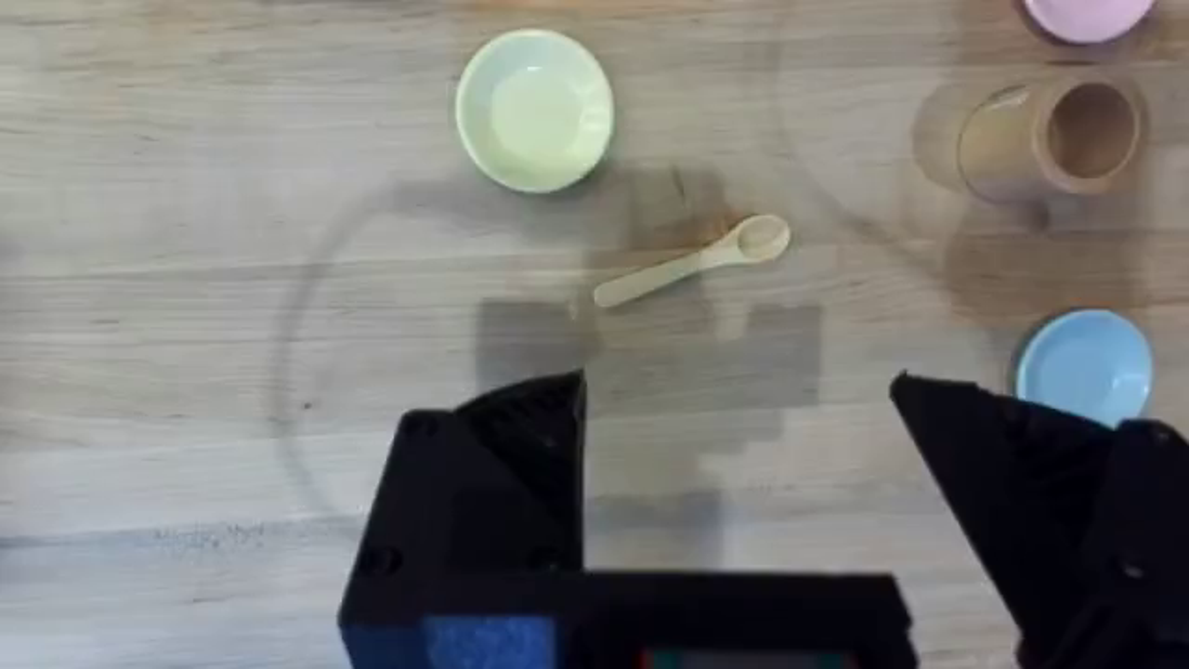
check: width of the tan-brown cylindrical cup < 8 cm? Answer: Yes
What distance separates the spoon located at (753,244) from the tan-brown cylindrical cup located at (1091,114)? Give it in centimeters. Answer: 17.3
